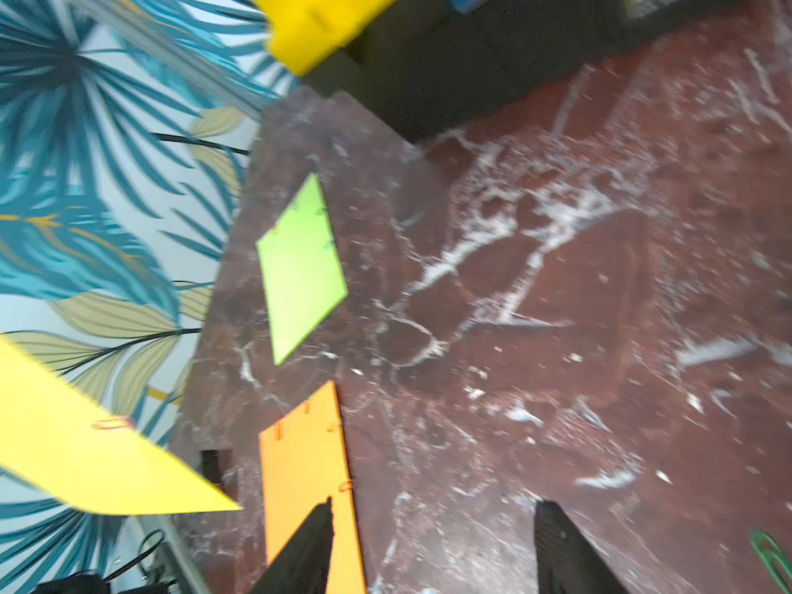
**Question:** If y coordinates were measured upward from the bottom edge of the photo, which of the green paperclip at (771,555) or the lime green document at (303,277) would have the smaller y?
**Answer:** the green paperclip

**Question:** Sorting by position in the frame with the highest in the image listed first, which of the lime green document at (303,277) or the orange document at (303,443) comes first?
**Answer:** the lime green document

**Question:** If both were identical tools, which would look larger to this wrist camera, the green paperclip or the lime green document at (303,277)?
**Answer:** the green paperclip

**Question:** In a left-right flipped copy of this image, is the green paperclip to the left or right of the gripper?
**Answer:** left

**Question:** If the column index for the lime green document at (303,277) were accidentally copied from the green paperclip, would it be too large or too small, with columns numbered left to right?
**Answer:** too large

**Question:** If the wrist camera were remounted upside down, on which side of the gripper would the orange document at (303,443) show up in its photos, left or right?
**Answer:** right

